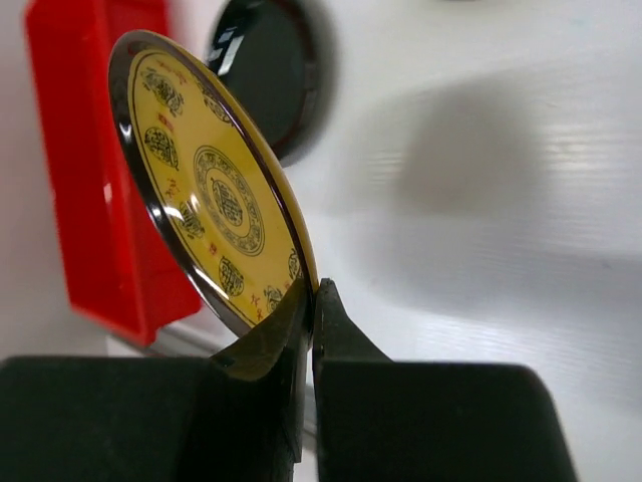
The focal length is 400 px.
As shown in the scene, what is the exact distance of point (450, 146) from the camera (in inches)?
9.49

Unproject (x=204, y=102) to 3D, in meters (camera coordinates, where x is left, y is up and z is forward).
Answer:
(0.051, 0.055, 0.159)

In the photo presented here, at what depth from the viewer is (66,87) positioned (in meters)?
0.582

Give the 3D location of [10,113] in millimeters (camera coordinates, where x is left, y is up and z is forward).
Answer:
(500, 194, 609)

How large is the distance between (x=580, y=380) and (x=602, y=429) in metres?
0.027

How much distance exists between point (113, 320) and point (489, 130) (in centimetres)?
47.6

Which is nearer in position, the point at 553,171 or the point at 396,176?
the point at 553,171

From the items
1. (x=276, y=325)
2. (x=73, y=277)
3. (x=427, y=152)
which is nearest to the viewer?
(x=276, y=325)

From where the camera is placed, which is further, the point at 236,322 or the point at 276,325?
the point at 236,322

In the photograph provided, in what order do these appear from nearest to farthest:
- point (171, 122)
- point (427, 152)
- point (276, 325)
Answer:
1. point (276, 325)
2. point (171, 122)
3. point (427, 152)

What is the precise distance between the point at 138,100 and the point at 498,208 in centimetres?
19.6

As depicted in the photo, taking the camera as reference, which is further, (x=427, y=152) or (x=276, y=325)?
(x=427, y=152)

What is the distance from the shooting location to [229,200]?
184 millimetres

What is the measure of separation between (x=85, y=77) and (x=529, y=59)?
639 millimetres

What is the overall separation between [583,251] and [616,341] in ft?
0.157

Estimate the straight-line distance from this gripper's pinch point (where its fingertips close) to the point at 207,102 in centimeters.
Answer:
8.6

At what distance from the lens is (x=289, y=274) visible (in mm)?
166

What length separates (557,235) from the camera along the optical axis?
208 mm

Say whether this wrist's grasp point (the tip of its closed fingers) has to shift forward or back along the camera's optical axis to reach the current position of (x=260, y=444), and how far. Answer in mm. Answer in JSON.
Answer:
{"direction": "back", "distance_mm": 92}

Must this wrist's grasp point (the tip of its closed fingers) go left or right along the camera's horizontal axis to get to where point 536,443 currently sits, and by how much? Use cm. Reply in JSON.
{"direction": "right", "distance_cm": 2.1}

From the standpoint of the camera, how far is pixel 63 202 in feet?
1.920

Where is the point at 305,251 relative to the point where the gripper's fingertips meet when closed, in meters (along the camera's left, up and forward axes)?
(0.002, 0.015, -0.022)

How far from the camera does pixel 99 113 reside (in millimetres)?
607

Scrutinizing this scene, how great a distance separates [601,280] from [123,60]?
0.245 m

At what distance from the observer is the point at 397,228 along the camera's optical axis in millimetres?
275

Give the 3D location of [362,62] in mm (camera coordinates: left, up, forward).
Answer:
(-23, 123, 275)

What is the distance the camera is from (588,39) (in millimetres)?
187
